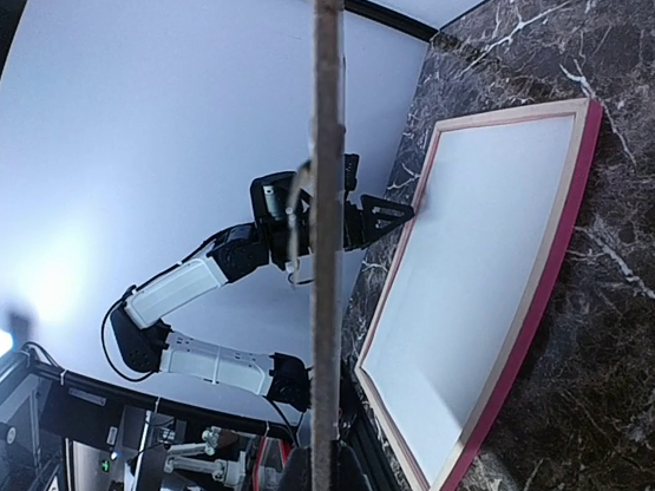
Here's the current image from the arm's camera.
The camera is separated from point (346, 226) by 22.1 in.
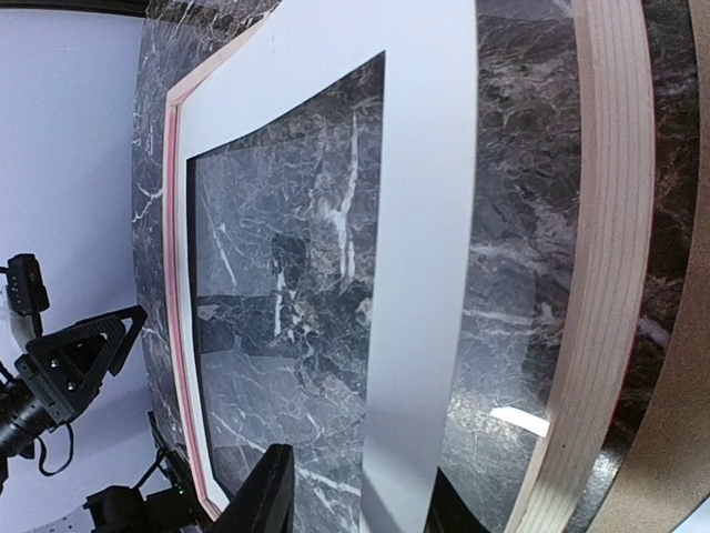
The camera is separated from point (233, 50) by 8.9 in.
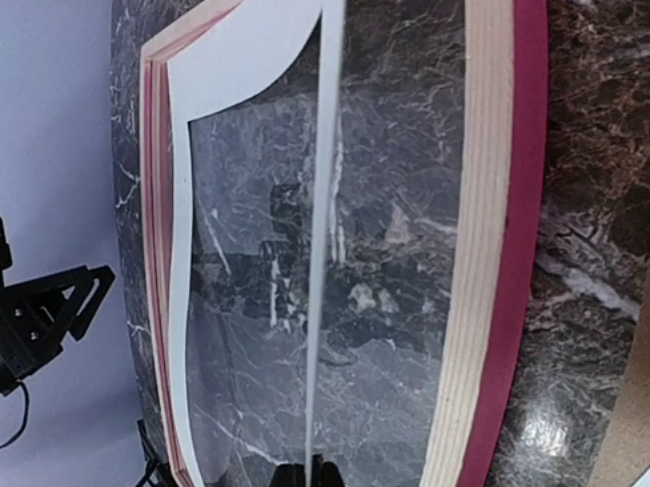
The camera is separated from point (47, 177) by 21.6 in.
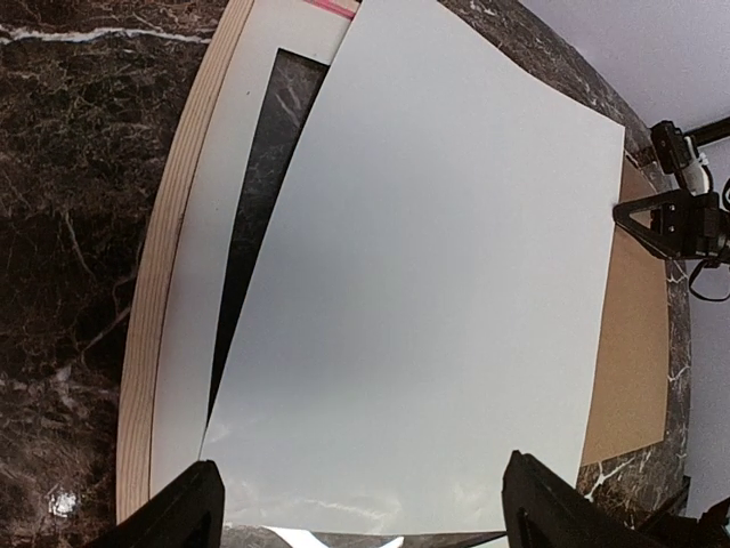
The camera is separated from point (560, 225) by 12.4 in.
